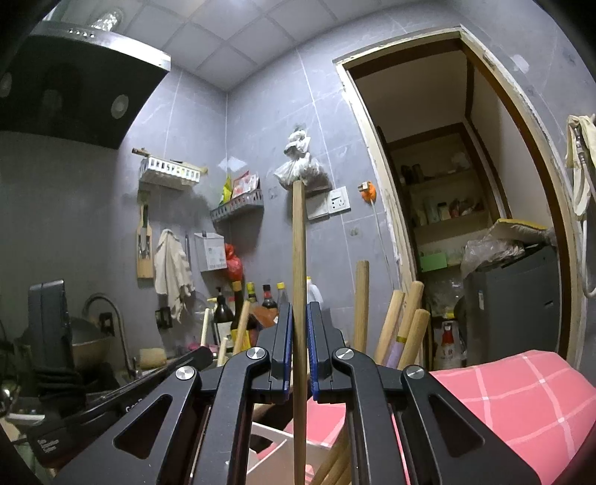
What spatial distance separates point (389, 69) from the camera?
3.602 ft

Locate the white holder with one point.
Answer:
(276, 448)

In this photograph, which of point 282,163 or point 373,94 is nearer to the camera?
point 282,163

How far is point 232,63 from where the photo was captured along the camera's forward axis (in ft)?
3.444

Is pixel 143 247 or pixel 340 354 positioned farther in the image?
pixel 143 247

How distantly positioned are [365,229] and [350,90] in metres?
0.621

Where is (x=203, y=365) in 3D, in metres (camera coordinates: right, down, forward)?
(-0.080, 0.101, 0.170)

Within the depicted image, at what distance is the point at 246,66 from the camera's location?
1101mm

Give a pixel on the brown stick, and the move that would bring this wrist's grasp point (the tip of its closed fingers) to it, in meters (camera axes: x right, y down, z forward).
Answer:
(299, 269), offset (0.001, -0.025, -0.002)

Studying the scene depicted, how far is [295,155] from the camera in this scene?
2.738 feet

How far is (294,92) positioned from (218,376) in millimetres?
1218

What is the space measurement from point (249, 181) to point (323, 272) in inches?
20.40

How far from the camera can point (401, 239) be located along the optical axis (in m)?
0.700

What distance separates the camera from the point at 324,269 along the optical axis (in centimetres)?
83.0

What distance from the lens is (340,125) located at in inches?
32.34

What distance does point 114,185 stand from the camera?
0.644 meters

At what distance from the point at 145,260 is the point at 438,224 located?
203.9 cm

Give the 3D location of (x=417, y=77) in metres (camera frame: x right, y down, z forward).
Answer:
(0.891, -1.260, 1.143)

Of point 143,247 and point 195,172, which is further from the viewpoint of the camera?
point 195,172
